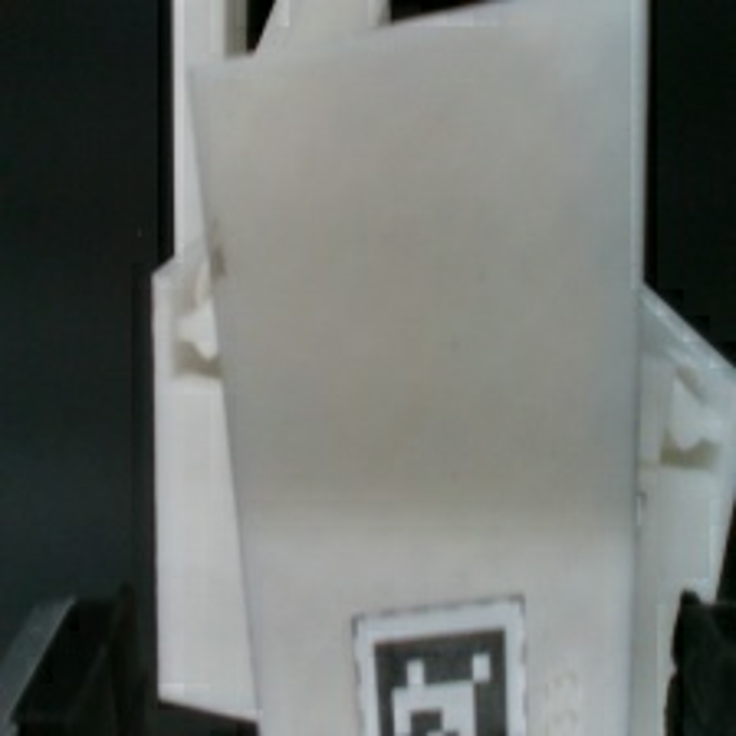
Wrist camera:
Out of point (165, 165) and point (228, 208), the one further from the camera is point (165, 165).
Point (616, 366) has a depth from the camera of 0.07 m.
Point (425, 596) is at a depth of 0.08 m.
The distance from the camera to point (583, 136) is 0.06 m.
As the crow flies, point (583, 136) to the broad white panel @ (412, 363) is 0.03 m.
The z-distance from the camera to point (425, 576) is 0.08 m.
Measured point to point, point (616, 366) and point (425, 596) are 0.03 m apart.
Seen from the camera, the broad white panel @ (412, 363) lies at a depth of 0.07 m.
